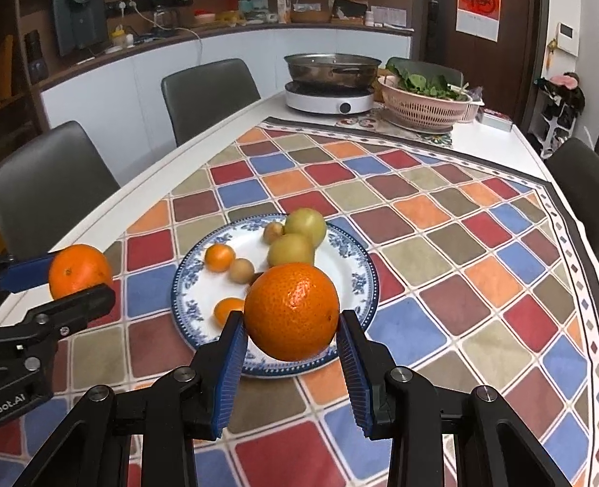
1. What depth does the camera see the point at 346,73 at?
~0.610 m
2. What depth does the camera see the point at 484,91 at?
~1.689 m
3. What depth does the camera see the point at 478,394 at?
~0.064 m
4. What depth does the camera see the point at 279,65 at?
~1.709 m
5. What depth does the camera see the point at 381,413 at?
~0.066 m
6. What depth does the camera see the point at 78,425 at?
~0.048 m
